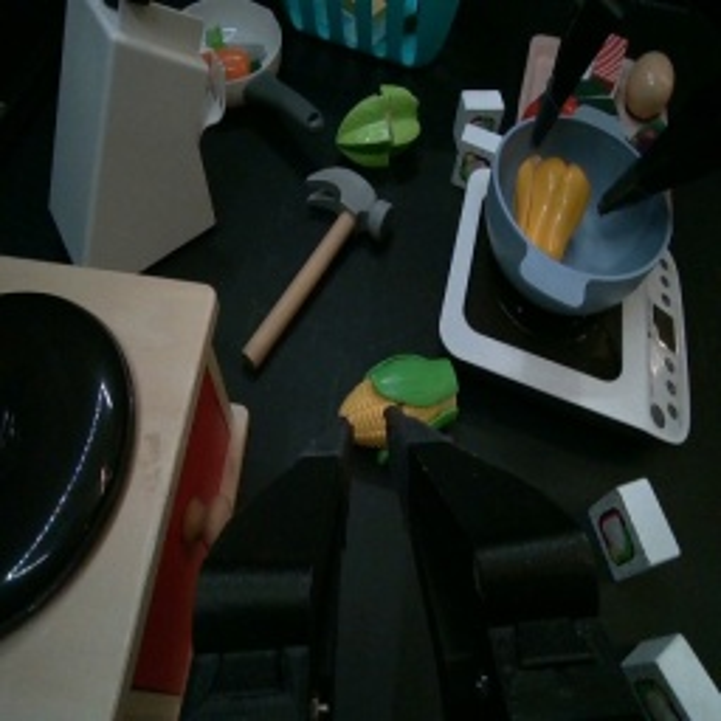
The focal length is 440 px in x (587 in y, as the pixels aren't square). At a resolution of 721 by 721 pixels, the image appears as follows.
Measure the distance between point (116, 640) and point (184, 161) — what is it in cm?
23.3

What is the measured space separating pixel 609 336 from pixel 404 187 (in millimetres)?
181

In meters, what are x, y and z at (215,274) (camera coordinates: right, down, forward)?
(-0.109, -0.050, 0.329)

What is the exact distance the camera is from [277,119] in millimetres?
397

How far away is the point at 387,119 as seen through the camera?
1.194ft

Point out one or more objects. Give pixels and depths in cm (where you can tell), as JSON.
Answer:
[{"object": "white box", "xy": [136, 142], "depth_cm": 27.0}, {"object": "squash", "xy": [553, 207]}, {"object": "drawer", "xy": [184, 542], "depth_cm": 19.9}, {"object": "toy hammer", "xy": [319, 257], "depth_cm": 31.9}]

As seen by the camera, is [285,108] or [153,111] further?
[285,108]

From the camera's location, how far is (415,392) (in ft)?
0.862

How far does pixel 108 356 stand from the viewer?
0.173m

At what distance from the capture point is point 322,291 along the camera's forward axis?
1.075 ft

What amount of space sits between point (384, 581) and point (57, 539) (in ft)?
0.540

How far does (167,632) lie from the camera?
191 mm

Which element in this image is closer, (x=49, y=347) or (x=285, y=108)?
(x=49, y=347)

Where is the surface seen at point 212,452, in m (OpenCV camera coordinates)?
(-0.080, 0.035, 0.235)

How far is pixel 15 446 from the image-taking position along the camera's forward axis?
6.11 inches

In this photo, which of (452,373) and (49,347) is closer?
(49,347)

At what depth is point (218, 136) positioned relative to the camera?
385 mm

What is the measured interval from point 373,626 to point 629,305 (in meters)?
0.238
